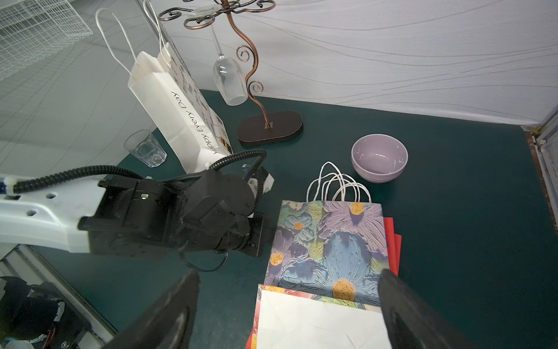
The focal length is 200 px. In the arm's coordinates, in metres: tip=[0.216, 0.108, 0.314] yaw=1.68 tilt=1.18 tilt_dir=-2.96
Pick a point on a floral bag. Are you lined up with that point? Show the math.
Floral bag: pixel (329, 247)
Where the gripper would land if lowered straight down: (317, 328)
Offset right in the image ≈ 0.033 m
Offset up in the image ≈ 0.109 m
Image right, in the arm's axes = (cos(yaw), sin(yaw)) = (cos(1.68), sin(1.68)) = (-0.109, 0.994)
Image up, in the arm's axes = (-sin(yaw), cos(yaw)) = (-0.994, -0.109)
Move = offset right × image right + offset up × image up = 0.033 × (-0.109, 0.994) + 0.109 × (-0.994, -0.109) = (-0.112, 0.021) m
Target = tip + move = (0.216, 0.108) + (-0.112, 0.021) = (0.104, 0.129) m
Length of the move = √((-0.112)² + 0.021²) = 0.114 m
Lined up (within 0.02 m)? 0.114 ≥ 0.02, so no
